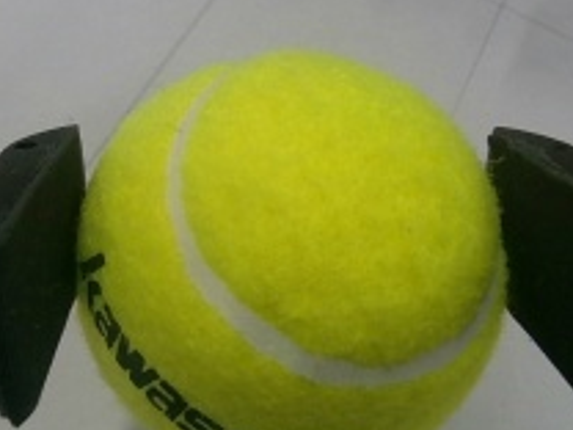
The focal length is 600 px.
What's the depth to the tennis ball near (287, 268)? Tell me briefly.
Estimated at 7.7 centimeters.

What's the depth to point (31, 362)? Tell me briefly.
Estimated at 8.2 centimeters.

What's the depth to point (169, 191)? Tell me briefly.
Estimated at 8.3 centimeters.

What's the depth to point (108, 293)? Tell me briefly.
Estimated at 8.6 centimeters.

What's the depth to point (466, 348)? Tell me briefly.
Estimated at 8.7 centimeters.

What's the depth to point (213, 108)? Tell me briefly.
Estimated at 8.8 centimeters.

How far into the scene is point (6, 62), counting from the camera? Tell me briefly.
Depth: 18.6 centimeters.

